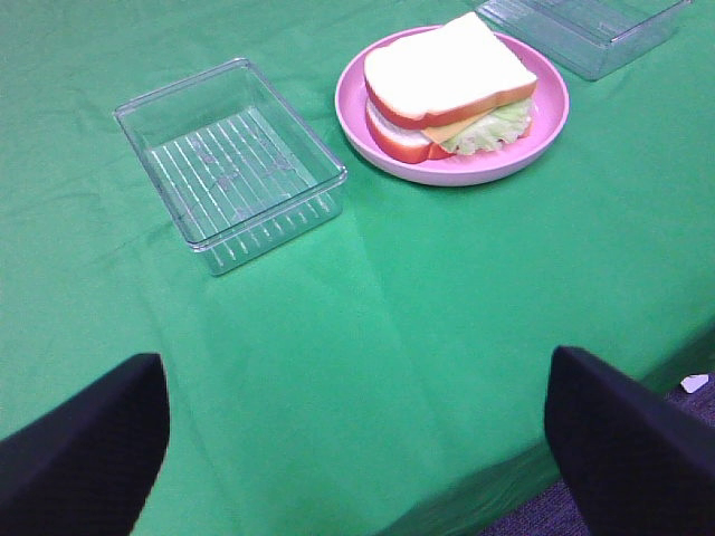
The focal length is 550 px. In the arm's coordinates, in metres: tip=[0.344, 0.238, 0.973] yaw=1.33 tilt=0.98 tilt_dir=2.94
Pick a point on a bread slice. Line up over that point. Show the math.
Bread slice: pixel (438, 77)
Spot straight below the gripper: below the image
Gap right in the image ≈ 0.065 m
Gap up in the image ≈ 0.348 m
Image right, in the arm's axes = (cos(yaw), sin(yaw)) = (cos(1.33), sin(1.33)) = (0.238, 0.971)
Image up, in the arm's axes = (-sin(yaw), cos(yaw)) = (-0.971, 0.238)
Move = gap right * image right + gap up * image up = 0.065 * (0.238, 0.971) + 0.348 * (-0.971, 0.238) = (-0.322, 0.146) m
New position = tip + move = (0.344, 0.238) + (-0.322, 0.146) = (0.022, 0.384) m
Distance to move = sqrt((-0.322)^2 + 0.146^2) = 0.354 m
Lined up before moving (within 0.02 m)? 0.354 >= 0.02, so no
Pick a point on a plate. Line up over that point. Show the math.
Plate: pixel (477, 168)
Spot straight below the gripper: below the image
Gap right in the image ≈ 0.097 m
Gap up in the image ≈ 0.284 m
Image right, in the arm's axes = (cos(yaw), sin(yaw)) = (cos(1.33), sin(1.33)) = (0.238, 0.971)
Image up, in the arm's axes = (-sin(yaw), cos(yaw)) = (-0.971, 0.238)
Move = gap right * image right + gap up * image up = 0.097 * (0.238, 0.971) + 0.284 * (-0.971, 0.238) = (-0.253, 0.162) m
New position = tip + move = (0.344, 0.238) + (-0.253, 0.162) = (0.091, 0.400) m
Distance to move = sqrt((-0.253)^2 + 0.162^2) = 0.300 m
Lined up before moving (within 0.02 m)? 0.300 >= 0.02, so no
